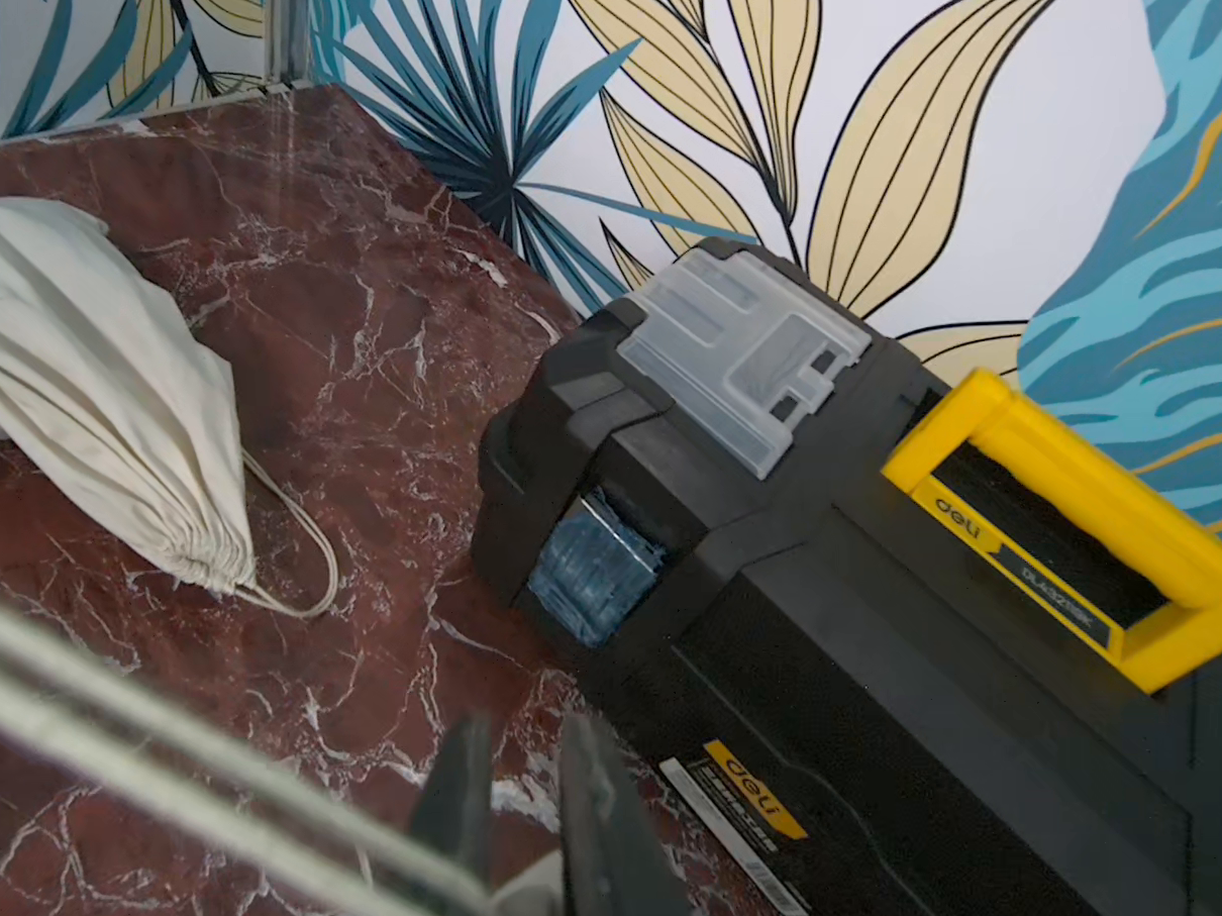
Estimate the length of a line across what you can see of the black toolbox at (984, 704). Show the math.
Physical span ≈ 22.0 cm
Endpoints: (790, 887), (1184, 519)
Span in the image = √((1184 - 790)² + (887 - 519)²) = 539 px
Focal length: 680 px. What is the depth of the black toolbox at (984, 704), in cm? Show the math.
Distance = focal length · physical span / span in the image = 680 · 22.0 / 539 = 27.8 cm
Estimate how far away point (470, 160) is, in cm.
62.2
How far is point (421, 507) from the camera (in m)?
0.433
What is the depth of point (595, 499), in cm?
30.0
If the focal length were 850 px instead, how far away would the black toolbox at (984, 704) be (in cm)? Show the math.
Distance = focal length · physical span / span in the image = 850 · 22.0 / 539 = 34.7 cm
